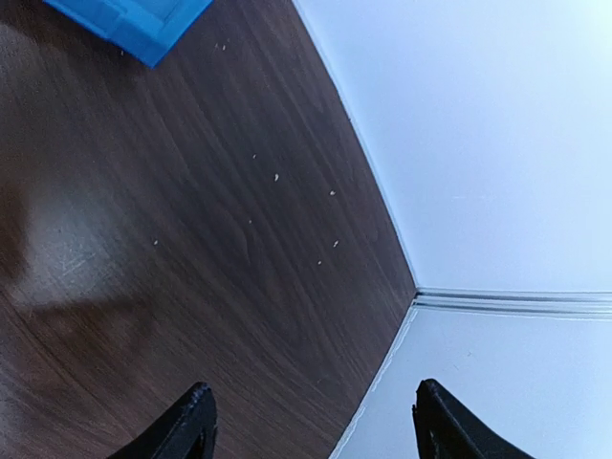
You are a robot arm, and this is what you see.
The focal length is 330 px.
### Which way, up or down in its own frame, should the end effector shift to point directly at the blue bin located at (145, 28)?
Move the gripper up.

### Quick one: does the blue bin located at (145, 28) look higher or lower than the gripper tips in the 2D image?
The blue bin located at (145, 28) is higher in the 2D image.

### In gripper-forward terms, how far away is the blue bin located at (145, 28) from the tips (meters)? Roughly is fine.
I'd say 0.13 m.

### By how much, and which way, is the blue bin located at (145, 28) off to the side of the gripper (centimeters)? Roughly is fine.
Close to 10 cm left.

